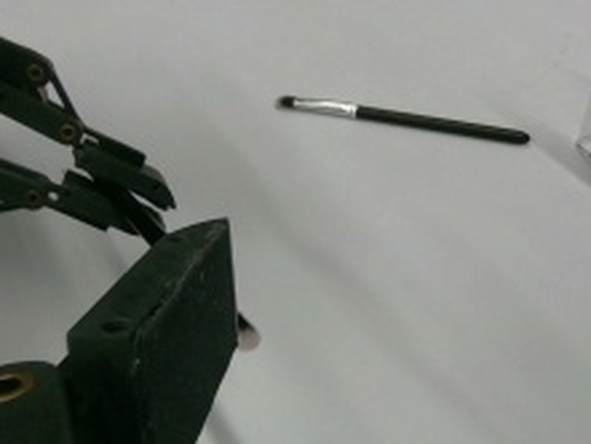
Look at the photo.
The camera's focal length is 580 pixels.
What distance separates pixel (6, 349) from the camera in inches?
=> 11.3
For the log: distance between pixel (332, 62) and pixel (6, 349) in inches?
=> 9.7
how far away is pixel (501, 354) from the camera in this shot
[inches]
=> 9.6
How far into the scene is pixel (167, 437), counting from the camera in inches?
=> 3.0
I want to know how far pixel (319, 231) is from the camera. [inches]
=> 11.9
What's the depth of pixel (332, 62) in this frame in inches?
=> 15.1
